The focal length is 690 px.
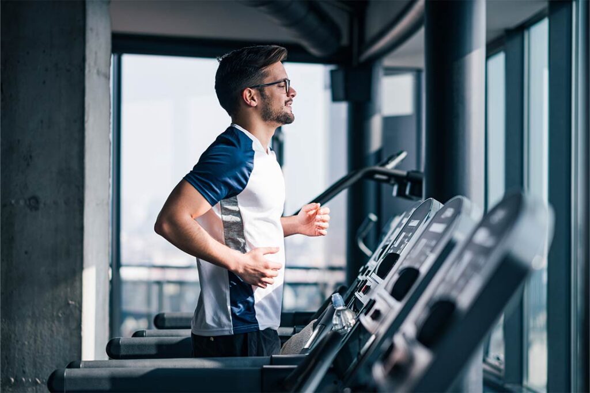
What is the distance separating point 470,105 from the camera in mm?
2875

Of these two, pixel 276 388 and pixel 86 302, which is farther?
pixel 86 302

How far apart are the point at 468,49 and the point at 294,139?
4.63 metres

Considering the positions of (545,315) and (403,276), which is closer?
(403,276)

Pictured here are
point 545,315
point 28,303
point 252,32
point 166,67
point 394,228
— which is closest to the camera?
point 394,228

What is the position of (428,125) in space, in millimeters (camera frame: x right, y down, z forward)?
(578, -310, 2973)

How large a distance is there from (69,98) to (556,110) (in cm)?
268

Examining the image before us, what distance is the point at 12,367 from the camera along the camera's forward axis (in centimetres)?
317

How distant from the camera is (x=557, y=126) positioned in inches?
156

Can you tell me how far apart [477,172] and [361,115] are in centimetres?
279

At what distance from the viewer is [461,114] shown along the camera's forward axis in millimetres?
2875

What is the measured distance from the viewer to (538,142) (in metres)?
4.59

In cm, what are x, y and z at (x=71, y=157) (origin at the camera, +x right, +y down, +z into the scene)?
(-106, -18, 325)

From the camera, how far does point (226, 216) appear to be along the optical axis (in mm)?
1868

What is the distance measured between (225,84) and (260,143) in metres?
0.22

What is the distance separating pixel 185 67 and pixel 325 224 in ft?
15.9

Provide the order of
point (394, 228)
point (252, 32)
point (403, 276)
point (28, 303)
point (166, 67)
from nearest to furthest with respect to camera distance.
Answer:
point (403, 276) → point (394, 228) → point (28, 303) → point (252, 32) → point (166, 67)

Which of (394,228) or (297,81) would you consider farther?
(297,81)

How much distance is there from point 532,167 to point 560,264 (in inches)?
35.9

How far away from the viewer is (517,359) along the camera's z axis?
4.80 metres

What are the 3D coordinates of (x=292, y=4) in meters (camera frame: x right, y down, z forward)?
(-0.01, -1.12, 4.01)

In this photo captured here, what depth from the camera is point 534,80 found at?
4.63 meters

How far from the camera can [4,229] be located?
3.20 metres
